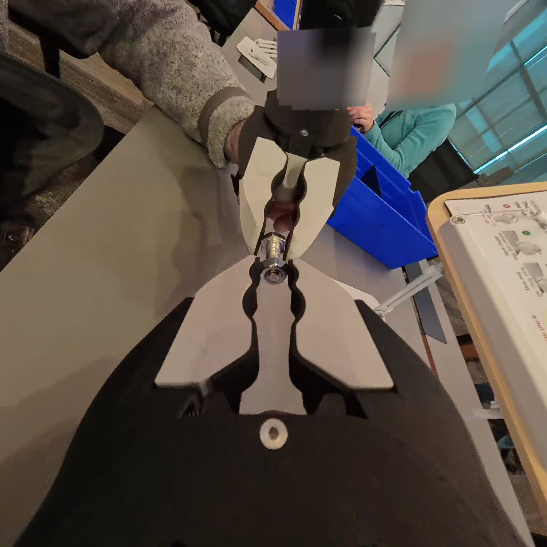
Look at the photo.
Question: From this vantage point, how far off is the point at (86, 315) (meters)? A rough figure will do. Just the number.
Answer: 0.17

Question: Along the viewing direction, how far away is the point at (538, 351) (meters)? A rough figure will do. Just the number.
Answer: 0.17

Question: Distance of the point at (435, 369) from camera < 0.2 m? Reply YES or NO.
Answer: NO

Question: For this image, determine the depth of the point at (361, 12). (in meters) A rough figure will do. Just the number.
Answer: 0.13

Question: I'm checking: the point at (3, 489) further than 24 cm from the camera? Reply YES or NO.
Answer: NO

